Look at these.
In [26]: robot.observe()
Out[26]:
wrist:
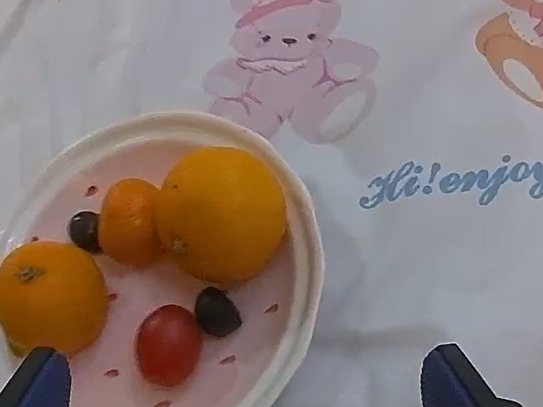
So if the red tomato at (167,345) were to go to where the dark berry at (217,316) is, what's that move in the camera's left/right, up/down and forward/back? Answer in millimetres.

right 23mm, then up 13mm, then forward 9mm

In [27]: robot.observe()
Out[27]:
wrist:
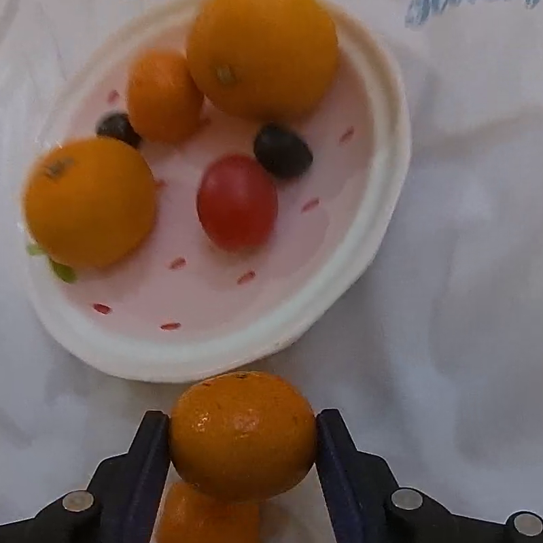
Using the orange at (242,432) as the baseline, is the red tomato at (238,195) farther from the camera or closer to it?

farther

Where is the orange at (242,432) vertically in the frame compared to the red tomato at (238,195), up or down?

down

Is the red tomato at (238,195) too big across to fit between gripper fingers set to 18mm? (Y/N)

Y

